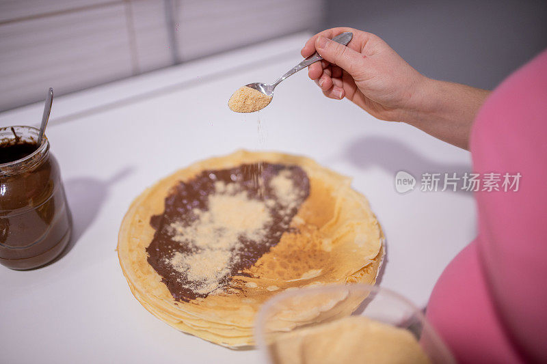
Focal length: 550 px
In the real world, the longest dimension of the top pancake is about 25.0 cm.
